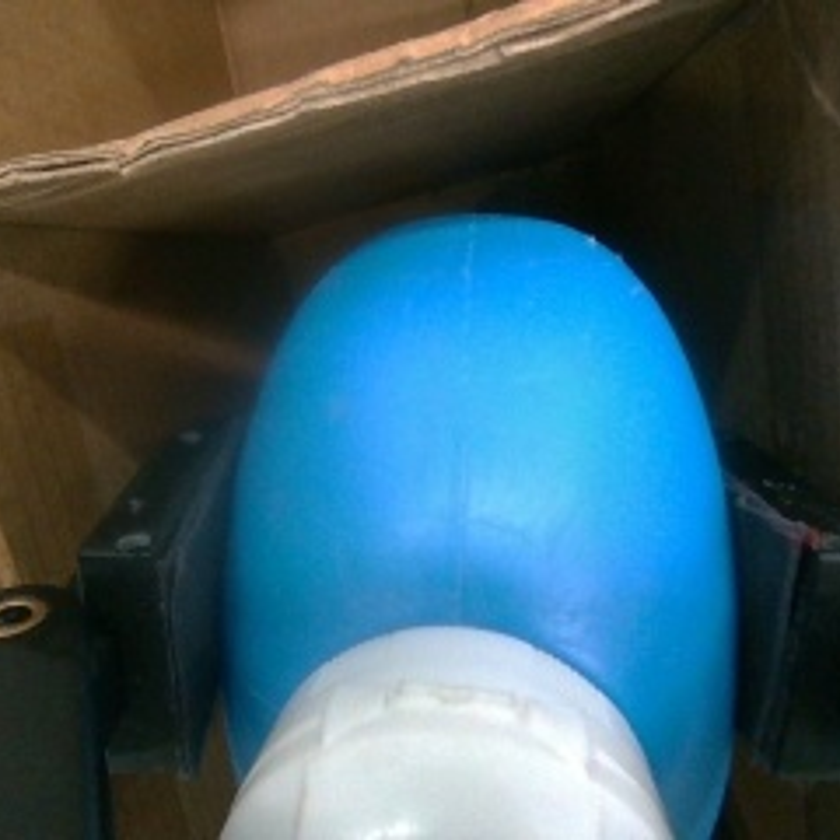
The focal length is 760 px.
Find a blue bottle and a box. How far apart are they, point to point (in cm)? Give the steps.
Blue bottle: at (481, 488), depth ≈ 7.1 cm
Box: at (113, 166), depth ≈ 6.9 cm
Offset in the image plane ≈ 4.5 cm
Depth offset = 7.1 - 6.9 = 0.2 cm
Total distance = √(offset in the image plane² + depth offset²) = √(4.5² + 0.2²) = 4.5 cm
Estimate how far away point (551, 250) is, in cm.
8.5
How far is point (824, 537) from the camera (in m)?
0.068
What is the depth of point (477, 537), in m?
0.070
